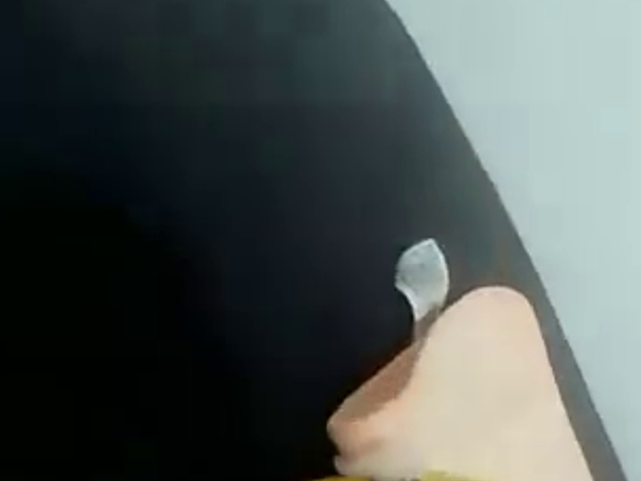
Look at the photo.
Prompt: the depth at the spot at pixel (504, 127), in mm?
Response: Roughly 415 millimetres from the viewpoint.

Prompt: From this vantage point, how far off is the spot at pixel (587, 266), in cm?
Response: It's 39.4 centimetres away.

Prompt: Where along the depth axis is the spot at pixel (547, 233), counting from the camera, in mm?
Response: Depth: 412 millimetres.

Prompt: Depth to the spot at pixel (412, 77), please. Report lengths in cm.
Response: It's about 35.9 centimetres away.

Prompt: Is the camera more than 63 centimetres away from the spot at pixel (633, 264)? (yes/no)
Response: no

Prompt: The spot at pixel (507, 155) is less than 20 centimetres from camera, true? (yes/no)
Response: no

